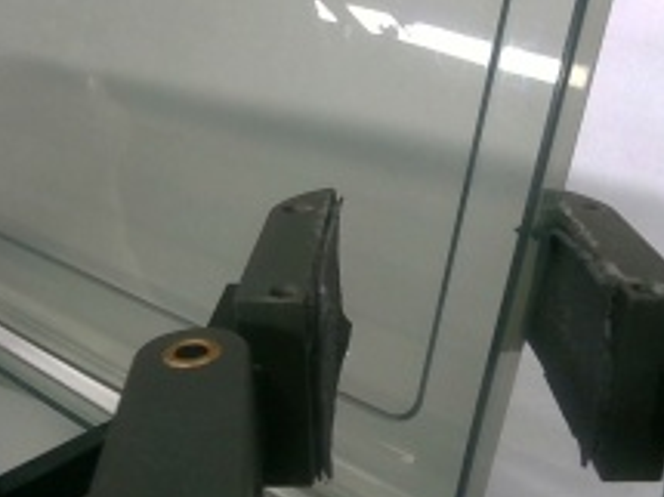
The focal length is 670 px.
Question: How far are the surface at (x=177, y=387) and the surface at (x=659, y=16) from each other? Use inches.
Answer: 6.6 inches

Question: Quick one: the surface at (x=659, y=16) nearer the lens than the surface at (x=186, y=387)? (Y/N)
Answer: N

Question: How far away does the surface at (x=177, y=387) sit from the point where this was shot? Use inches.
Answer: 2.7 inches

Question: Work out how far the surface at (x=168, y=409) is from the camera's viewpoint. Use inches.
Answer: 2.6 inches

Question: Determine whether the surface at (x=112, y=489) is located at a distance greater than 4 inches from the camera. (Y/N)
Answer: N

